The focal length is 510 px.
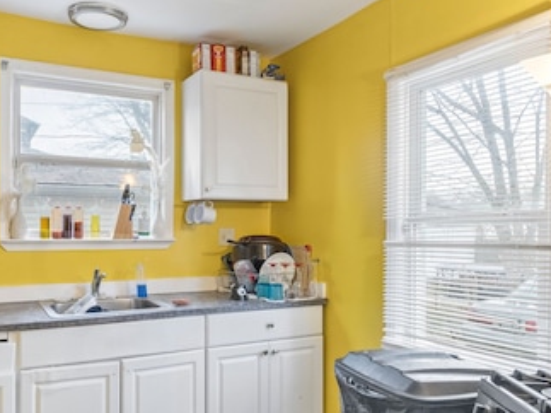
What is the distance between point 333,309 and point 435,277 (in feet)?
2.38

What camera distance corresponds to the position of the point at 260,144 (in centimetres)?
317

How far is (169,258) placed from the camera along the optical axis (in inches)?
122

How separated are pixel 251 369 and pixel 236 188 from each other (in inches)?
41.6

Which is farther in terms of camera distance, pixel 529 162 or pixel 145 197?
pixel 145 197

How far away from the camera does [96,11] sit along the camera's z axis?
2595mm

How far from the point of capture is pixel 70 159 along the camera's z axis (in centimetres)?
285

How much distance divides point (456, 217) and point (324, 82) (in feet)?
3.94

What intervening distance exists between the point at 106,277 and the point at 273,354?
41.9 inches

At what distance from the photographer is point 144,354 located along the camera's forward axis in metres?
2.39

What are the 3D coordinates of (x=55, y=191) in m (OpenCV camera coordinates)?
(-1.28, -0.08, 2.82)

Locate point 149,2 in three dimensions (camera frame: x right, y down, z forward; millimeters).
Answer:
(-661, -1043, 2623)

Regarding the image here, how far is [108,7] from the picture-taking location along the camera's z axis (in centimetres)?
261

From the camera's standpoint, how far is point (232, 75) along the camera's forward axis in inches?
122

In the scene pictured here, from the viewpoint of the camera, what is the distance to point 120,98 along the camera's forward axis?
3053mm

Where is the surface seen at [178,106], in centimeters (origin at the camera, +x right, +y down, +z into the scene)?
(-62, -62, 318)

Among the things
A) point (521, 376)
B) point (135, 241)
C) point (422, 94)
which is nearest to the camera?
point (521, 376)

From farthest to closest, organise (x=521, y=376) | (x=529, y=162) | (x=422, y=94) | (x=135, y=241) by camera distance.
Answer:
(x=135, y=241) > (x=422, y=94) > (x=529, y=162) > (x=521, y=376)

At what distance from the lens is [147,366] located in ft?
7.85

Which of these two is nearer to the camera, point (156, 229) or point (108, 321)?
point (108, 321)

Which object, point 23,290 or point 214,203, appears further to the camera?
point 214,203

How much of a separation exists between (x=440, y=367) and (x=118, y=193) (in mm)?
2092

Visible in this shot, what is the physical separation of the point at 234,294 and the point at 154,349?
661 mm
